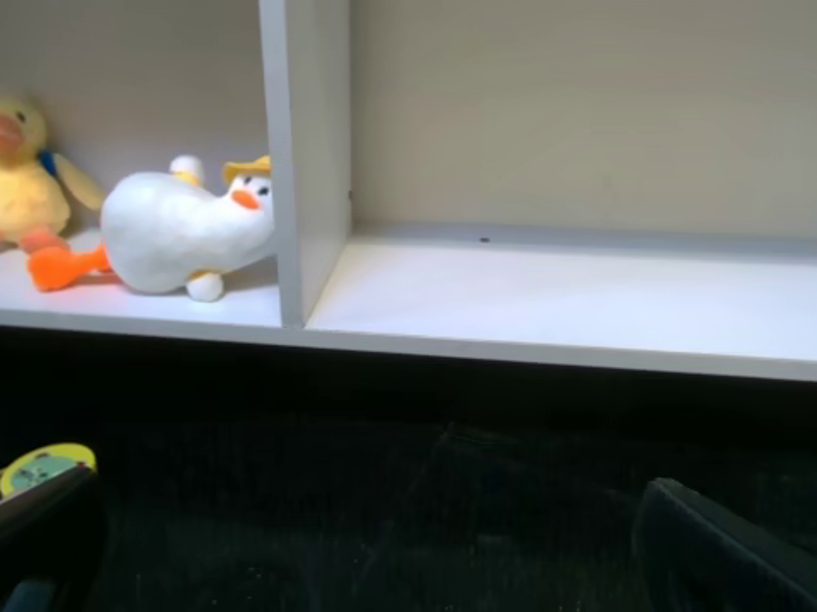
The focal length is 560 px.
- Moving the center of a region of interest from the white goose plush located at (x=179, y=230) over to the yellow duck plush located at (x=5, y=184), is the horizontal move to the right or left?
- left
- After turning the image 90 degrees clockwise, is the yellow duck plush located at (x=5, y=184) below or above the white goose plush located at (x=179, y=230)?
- above
